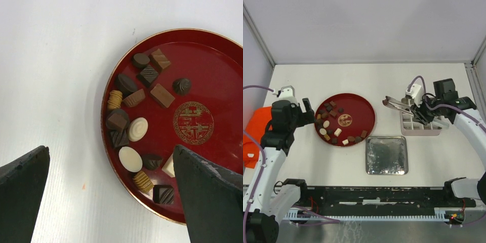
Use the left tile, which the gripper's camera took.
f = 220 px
The chocolate near (138, 128) is positioned to the gripper's right.
Projected onto the approach axis, the distance from the fingertips to the chocolate near (138, 128) comes to 118 millimeters.
